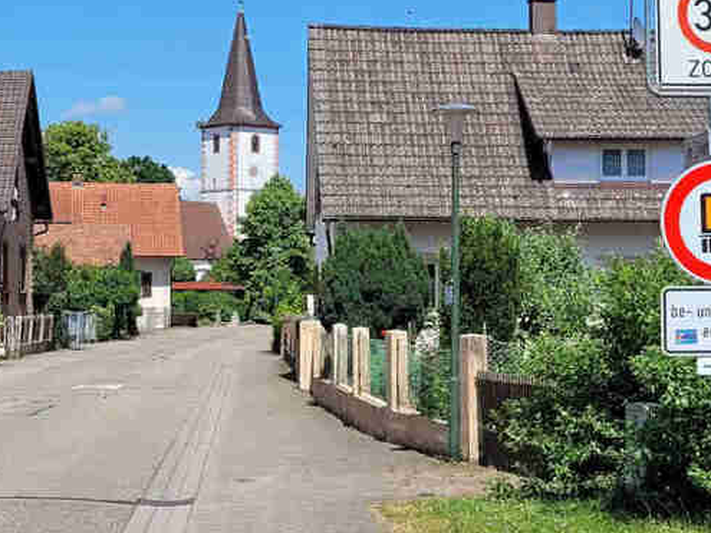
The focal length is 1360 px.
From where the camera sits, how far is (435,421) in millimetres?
15523

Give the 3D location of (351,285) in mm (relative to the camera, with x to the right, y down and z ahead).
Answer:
(-83, 363, 26442)

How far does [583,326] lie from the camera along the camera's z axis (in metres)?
11.5

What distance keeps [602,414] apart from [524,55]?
80.9 ft

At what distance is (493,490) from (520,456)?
1081 mm

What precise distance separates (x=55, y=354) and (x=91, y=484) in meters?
33.5

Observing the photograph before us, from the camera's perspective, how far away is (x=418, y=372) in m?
16.7

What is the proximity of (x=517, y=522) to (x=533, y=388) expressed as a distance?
222cm

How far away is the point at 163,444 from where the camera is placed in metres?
17.9

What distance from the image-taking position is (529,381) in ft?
42.2

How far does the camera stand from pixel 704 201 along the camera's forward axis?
21.5ft

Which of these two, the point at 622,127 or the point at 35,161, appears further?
the point at 35,161

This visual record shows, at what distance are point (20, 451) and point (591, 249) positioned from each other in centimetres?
1788

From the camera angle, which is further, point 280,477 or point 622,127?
point 622,127

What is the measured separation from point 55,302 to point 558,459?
45.6m

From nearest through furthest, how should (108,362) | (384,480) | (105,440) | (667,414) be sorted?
(667,414) < (384,480) < (105,440) < (108,362)

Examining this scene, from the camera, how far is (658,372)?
9.85 metres

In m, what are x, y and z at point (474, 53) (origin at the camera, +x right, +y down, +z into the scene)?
(3.05, -5.44, 34.69)

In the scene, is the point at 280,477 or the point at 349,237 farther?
the point at 349,237

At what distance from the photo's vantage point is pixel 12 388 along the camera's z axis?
95.4ft

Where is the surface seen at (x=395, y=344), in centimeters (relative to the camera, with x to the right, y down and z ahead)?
(51, 97, 1706)

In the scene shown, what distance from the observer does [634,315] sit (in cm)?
1048

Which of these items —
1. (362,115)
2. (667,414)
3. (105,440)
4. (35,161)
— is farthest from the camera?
(35,161)
